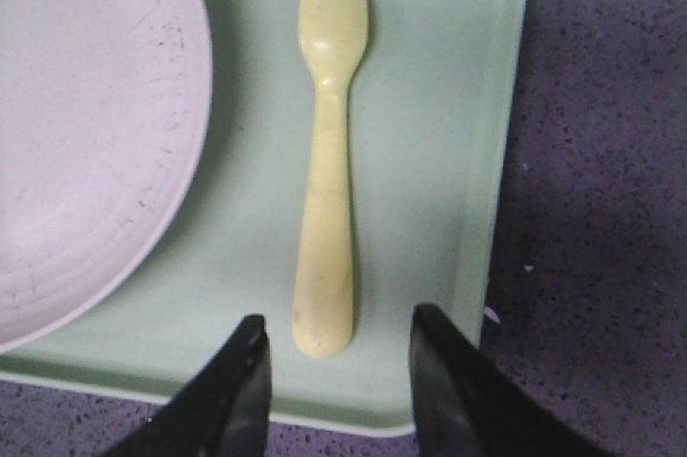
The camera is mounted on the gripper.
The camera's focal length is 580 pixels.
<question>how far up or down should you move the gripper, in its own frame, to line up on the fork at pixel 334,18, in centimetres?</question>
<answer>up by 5.7 centimeters</answer>
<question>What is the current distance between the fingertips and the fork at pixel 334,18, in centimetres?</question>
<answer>14.2 centimeters</answer>
